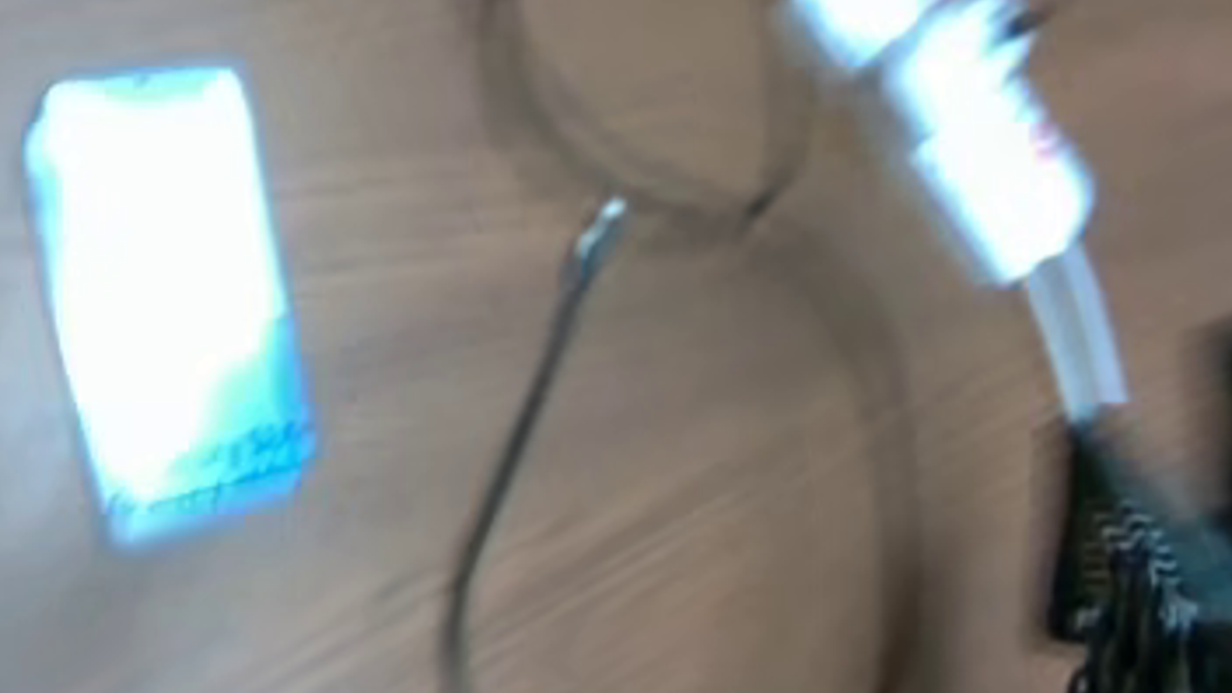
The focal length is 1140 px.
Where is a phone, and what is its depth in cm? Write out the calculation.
Pixel: (162, 260)
Opposite edges: (122, 76), (213, 515)
Apparent span = √((213 - 122)² + (515 - 76)²) = 448 px
Real span ≈ 16.4 cm
Distance = focal length · real span / apparent span = 1140 · 16.4 / 448 = 41.7 cm
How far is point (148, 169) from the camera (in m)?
0.42
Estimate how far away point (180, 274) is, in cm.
41.8
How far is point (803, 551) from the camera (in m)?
0.53
